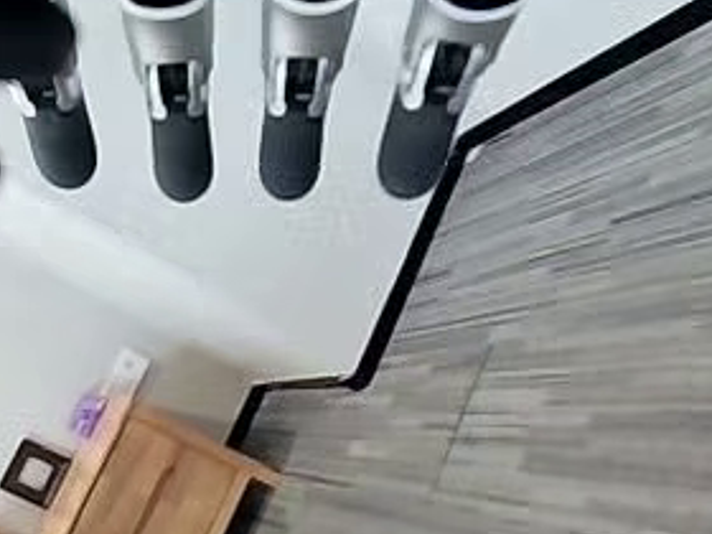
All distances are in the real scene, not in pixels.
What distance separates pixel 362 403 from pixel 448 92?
4.634ft

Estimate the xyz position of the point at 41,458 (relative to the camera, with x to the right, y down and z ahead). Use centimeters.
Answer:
(-73.1, 45.3, 176.9)

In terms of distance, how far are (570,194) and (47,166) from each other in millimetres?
1256

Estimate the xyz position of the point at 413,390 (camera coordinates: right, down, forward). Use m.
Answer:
(0.094, 0.213, 1.428)

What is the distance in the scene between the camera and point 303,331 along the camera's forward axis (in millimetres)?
1498

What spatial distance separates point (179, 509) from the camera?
155.9 centimetres

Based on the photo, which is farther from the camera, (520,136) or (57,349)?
(57,349)

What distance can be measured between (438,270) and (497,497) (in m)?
0.55

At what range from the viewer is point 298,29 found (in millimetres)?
148

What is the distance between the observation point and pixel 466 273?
1.50 m

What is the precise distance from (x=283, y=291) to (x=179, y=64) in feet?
4.38

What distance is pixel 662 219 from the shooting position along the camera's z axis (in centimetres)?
116.8

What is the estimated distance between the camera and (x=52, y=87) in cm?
15.2

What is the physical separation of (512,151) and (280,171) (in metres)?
1.44

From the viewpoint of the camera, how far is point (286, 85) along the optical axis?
16.3 cm

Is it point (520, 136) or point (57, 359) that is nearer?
point (520, 136)

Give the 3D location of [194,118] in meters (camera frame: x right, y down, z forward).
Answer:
(-0.035, -0.032, 0.173)

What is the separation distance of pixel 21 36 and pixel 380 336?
1532 mm

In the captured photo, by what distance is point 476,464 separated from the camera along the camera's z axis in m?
1.19

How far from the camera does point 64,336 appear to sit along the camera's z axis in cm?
183.8
